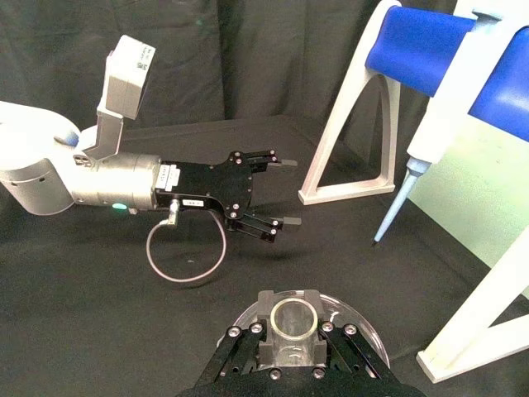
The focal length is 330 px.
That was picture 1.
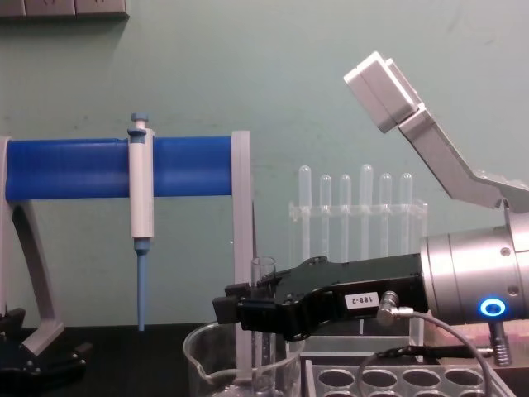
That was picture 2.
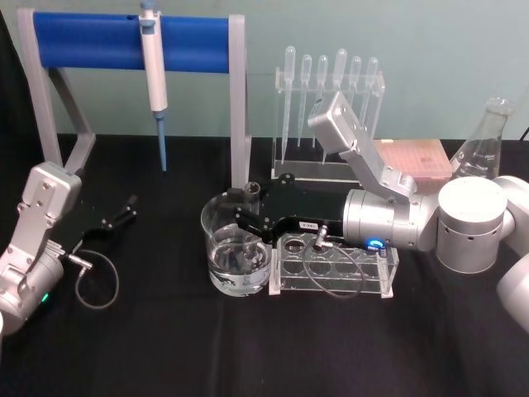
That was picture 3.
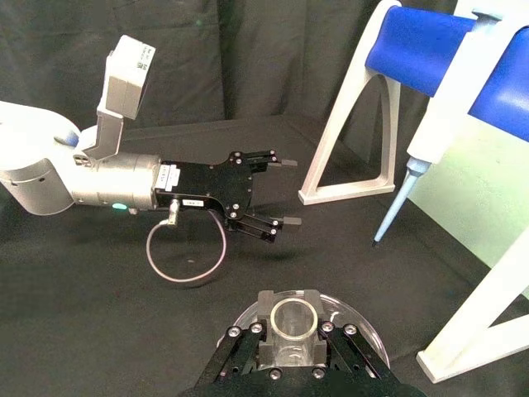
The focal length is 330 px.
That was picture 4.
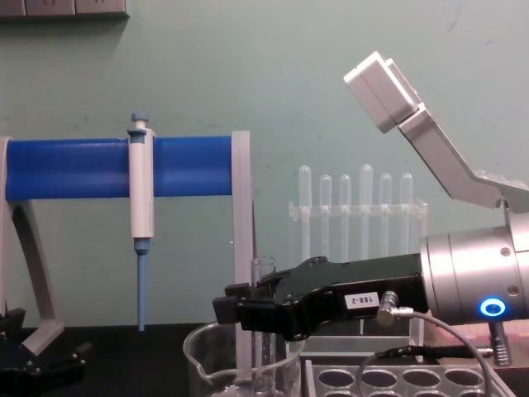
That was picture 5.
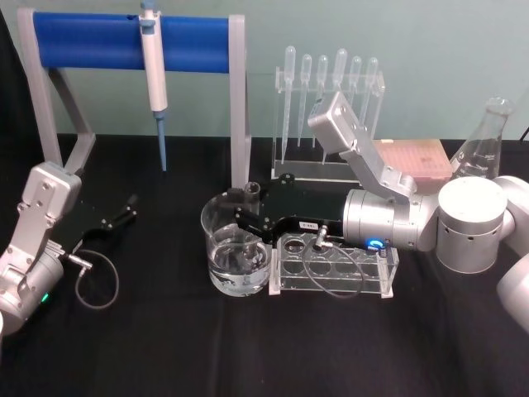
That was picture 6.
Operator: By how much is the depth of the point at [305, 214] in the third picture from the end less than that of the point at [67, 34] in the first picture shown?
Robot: 3.8 inches
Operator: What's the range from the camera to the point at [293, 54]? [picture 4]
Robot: 28.1 inches
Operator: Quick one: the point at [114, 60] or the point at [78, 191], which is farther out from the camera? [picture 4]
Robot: the point at [78, 191]
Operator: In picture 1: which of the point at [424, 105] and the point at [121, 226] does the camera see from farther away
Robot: the point at [424, 105]
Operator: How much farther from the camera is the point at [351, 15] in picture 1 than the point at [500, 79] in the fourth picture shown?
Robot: 16.7 inches
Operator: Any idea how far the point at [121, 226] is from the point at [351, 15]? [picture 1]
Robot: 24.2 inches
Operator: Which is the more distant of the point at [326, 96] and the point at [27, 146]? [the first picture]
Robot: the point at [326, 96]
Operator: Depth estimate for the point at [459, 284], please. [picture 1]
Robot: 15.3 inches
